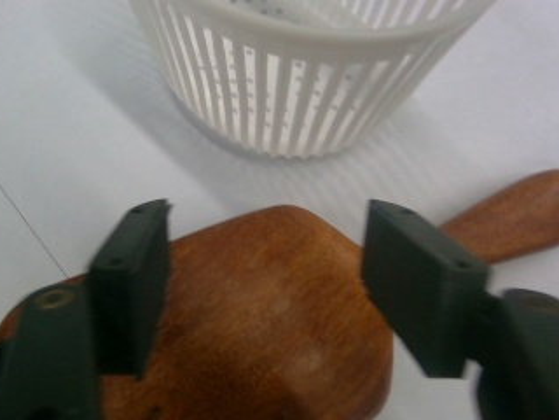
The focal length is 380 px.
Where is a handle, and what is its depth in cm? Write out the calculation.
Position in the image: (535, 210)
Edge pixels: (509, 185), (535, 250)
Size in pixels = sqrt((535 - 509)^2 + (250 - 185)^2) = 70 px
True size: about 2.7 cm
Distance = focal length * true size / size in pixels = 380 * 2.7 / 70 = 14.7 cm
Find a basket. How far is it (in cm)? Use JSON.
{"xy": [306, 70], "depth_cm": 10.4}
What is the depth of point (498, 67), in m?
0.185
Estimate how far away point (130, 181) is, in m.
0.185
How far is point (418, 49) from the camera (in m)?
0.096
